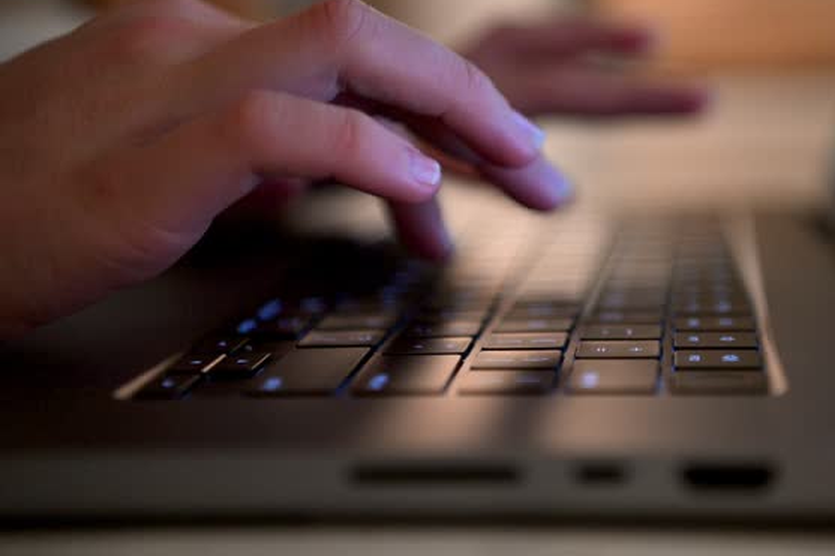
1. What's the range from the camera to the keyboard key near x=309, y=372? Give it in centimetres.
21.5 cm
